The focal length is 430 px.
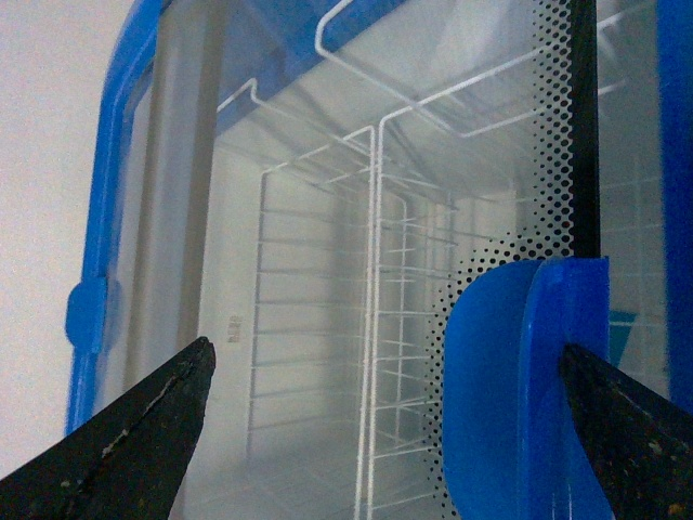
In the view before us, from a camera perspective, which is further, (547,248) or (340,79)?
(340,79)

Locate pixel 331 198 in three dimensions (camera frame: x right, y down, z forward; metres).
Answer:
(-0.020, -0.095, 0.613)

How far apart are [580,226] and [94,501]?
115 millimetres

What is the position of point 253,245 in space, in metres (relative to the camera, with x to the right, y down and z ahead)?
(-0.118, -0.027, 0.554)

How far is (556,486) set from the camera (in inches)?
3.75

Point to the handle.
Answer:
(509, 400)

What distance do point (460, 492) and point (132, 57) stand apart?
45.8cm

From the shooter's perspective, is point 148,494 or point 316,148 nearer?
point 148,494

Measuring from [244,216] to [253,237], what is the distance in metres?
0.030

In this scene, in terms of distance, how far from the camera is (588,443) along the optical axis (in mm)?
88

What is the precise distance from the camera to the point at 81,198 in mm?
515

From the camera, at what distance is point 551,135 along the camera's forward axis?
119 millimetres

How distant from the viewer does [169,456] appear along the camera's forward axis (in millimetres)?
81

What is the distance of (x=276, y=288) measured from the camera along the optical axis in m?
0.570

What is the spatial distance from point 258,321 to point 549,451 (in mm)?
483

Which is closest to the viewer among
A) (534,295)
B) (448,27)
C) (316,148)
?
(534,295)

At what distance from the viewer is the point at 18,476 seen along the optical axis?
0.060 metres

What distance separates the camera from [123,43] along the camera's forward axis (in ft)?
1.327
